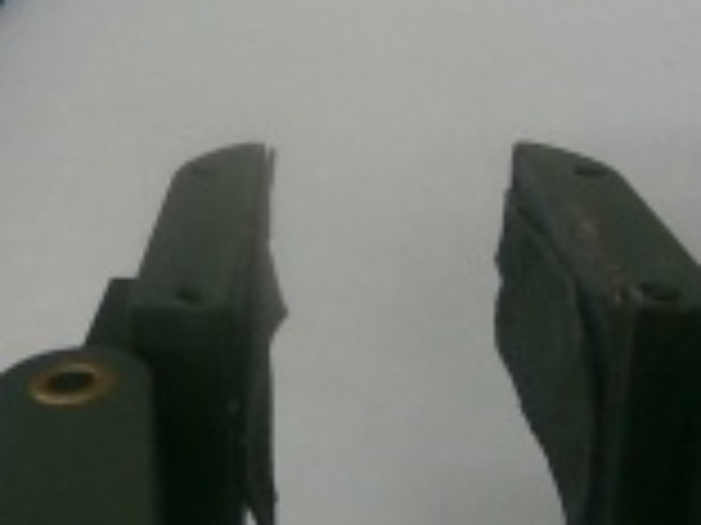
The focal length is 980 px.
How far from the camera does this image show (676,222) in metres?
0.155

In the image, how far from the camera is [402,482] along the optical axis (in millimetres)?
148

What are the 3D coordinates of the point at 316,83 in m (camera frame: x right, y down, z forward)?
(-0.007, -0.038, 0.202)

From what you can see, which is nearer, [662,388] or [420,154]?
[662,388]

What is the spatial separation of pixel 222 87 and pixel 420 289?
0.247 feet

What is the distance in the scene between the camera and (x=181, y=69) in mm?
221

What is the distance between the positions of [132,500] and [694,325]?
0.135ft

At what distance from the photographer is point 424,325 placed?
161mm

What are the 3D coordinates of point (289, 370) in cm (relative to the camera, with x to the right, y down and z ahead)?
(-1.0, 1.8, 16.5)

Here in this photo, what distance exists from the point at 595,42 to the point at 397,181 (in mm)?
45

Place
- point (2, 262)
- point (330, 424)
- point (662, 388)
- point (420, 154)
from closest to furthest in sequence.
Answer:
point (662, 388)
point (330, 424)
point (420, 154)
point (2, 262)

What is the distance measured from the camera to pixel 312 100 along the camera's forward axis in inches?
7.86

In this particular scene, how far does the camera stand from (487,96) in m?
0.183

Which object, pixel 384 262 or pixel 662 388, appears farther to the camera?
pixel 384 262

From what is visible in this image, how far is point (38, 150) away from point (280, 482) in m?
0.111

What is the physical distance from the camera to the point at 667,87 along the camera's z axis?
170 mm

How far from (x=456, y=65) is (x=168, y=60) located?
0.073 meters

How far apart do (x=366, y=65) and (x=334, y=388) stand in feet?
0.240

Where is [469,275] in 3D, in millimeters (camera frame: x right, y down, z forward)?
(19, 2, 163)

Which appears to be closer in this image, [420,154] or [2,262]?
[420,154]

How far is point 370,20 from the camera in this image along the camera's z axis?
20.8cm

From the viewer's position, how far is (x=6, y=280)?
20.2 cm

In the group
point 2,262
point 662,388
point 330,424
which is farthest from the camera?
point 2,262
